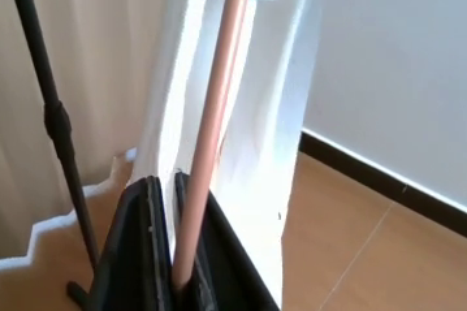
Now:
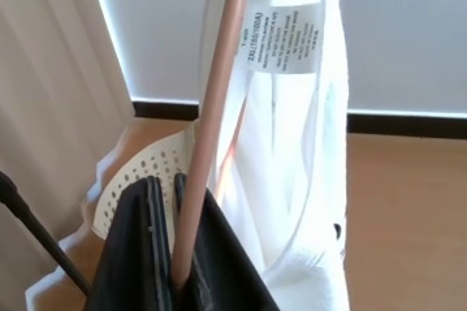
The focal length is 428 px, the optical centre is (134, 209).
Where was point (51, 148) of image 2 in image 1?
[115, 100]
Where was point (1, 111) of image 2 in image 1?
[85, 43]
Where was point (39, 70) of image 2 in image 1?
[138, 18]
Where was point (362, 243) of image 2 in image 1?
out of view
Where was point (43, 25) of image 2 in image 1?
out of view
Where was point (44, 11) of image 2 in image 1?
out of view
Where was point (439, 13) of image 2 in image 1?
out of view
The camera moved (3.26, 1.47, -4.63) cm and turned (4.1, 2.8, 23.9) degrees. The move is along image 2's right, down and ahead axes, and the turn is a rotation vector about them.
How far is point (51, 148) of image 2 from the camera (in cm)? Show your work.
Match in image 1: (115, 100)
Lens distortion: small
With the camera's turn undone = (115, 100) rotated by (-4.1, -2.8, -23.9) degrees = (59, 152)
Parallax in x = 59 - 51 = 8 px, too small to triangulate
Estimated depth ~ 138.8 cm
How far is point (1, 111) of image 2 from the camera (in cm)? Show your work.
Match in image 1: (85, 43)
Lens distortion: small
With the camera's turn undone = (85, 43) rotated by (-4.1, -2.8, -23.9) degrees = (9, 113)
Parallax in x = 9 - 1 = 8 px, too small to triangulate
Estimated depth ~ 114.9 cm
